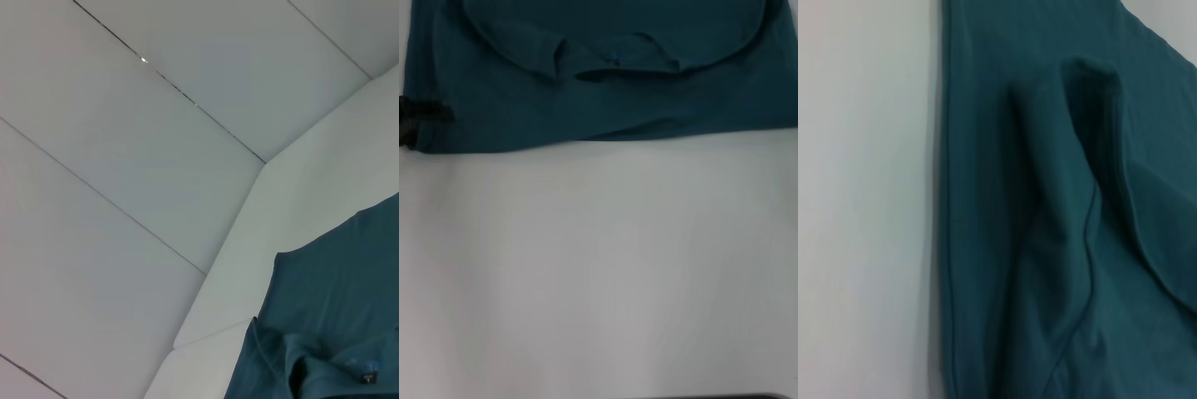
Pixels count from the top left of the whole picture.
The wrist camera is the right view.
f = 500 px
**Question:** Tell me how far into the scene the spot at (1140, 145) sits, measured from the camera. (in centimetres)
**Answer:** 38.3 centimetres

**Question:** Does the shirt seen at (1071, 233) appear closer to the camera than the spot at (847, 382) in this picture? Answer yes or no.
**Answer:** no

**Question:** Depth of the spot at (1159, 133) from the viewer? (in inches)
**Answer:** 16.4 inches

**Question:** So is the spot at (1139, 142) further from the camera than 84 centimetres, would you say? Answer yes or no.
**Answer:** no

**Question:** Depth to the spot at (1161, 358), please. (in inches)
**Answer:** 11.1 inches

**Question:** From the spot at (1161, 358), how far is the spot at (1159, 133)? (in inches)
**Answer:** 7.8 inches

